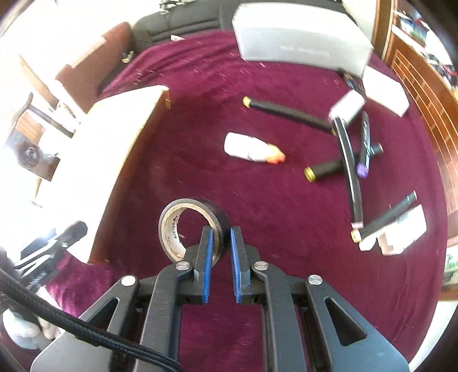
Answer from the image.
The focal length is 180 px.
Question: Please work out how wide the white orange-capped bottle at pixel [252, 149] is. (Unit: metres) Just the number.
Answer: 0.029

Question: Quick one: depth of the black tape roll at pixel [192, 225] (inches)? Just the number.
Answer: 7.9

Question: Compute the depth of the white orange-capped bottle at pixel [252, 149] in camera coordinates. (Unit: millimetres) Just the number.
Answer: 204

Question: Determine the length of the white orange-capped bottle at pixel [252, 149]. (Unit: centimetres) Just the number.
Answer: 7.7

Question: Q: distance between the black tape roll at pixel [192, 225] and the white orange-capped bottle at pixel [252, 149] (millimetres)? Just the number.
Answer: 115

